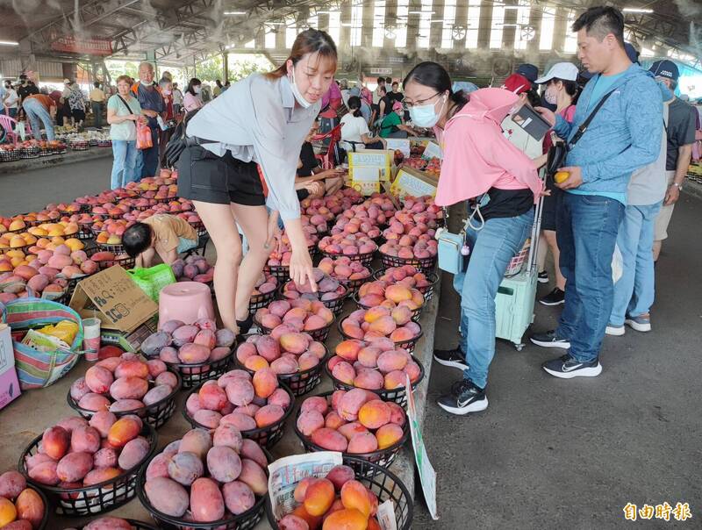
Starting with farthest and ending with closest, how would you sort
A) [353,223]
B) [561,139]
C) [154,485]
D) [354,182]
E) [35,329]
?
[354,182]
[353,223]
[561,139]
[35,329]
[154,485]

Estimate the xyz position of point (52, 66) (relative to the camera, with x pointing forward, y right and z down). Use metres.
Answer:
(22.73, -13.32, -8.86)

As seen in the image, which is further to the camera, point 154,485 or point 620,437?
point 620,437

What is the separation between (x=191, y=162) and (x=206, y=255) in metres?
2.37

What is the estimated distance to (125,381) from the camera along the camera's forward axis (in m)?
1.74

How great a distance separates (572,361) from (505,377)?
38 cm

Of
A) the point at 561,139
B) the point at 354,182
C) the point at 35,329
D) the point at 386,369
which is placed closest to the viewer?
the point at 386,369

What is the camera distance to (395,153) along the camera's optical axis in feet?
21.8

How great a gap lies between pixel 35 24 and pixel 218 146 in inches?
905

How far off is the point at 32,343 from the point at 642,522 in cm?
245

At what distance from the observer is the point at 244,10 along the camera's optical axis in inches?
1127

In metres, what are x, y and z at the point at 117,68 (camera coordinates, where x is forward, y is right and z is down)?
(29.73, -13.64, -11.49)

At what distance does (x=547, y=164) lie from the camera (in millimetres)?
2711

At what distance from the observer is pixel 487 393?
104 inches

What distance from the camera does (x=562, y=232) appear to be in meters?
2.85

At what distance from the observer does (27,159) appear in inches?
386

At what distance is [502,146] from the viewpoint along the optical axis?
208 cm

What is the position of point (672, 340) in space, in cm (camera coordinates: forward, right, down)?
(334, 211, 49)

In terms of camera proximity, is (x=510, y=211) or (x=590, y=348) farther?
(x=590, y=348)

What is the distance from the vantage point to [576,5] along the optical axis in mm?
28828

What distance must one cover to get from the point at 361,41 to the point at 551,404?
34.4m

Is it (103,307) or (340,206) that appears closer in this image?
(103,307)

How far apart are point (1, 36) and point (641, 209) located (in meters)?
23.8
